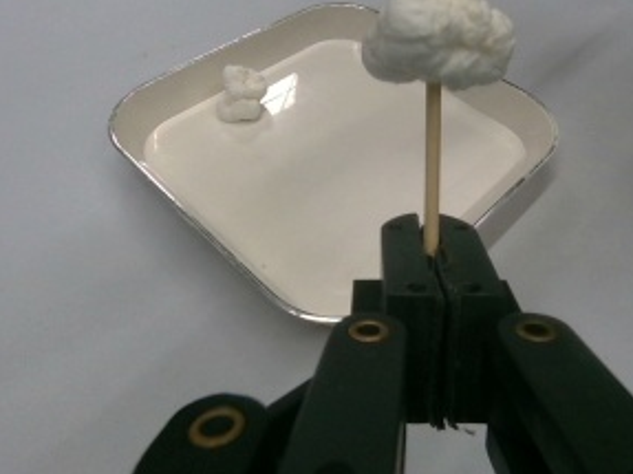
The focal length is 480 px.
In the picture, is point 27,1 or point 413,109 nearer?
point 413,109

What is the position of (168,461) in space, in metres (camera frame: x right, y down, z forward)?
(-0.016, 0.025, 0.055)

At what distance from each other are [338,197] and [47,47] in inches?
7.34

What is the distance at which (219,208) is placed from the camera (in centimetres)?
19.7

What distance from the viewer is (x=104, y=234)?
0.194 meters

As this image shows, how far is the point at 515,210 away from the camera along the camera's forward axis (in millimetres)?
194

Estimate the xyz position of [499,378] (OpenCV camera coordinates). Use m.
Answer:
(0.026, 0.020, 0.066)

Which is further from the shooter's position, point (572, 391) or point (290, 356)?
point (290, 356)

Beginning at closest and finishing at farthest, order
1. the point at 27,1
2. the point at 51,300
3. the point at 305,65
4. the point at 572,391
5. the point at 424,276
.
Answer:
the point at 572,391, the point at 424,276, the point at 51,300, the point at 305,65, the point at 27,1

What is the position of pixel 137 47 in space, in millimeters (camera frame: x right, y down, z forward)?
(-95, -102, 268)

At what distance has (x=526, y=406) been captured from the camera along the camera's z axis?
0.058 meters

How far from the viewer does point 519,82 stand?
0.803 feet

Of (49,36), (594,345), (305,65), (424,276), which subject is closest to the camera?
(424,276)

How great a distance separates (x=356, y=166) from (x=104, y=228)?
0.103m

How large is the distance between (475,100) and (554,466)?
0.206 meters

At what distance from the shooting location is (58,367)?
0.163 metres

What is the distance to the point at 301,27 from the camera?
0.830 ft

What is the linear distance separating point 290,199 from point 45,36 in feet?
0.596

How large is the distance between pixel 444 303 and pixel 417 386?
14 millimetres

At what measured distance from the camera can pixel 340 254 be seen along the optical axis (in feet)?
0.597

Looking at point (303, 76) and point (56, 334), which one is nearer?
point (56, 334)

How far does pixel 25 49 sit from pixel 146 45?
0.200 ft

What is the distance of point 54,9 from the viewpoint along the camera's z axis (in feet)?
0.956
